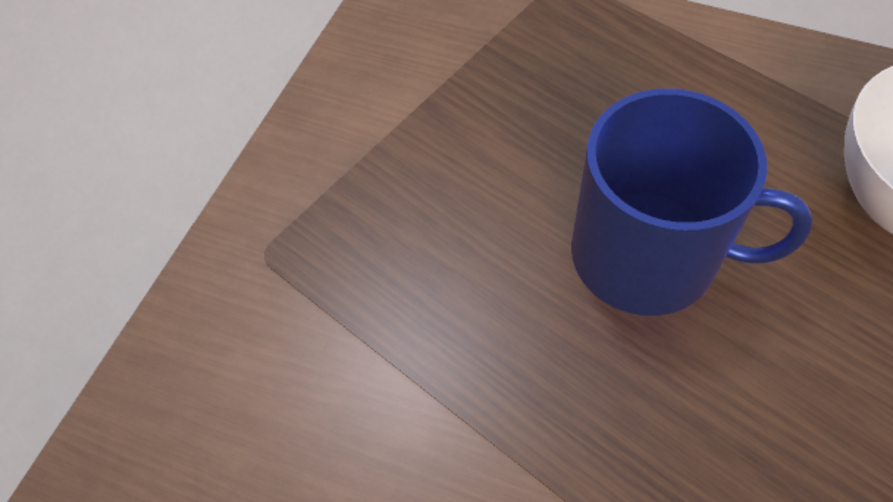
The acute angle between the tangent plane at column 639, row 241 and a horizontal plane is 90 degrees.
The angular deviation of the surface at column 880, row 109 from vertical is 25 degrees.
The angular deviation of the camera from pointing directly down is 31 degrees.
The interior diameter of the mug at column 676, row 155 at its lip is 8.6 centimeters.
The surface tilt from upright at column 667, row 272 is 0 degrees.
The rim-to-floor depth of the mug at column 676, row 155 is 9.5 centimeters.
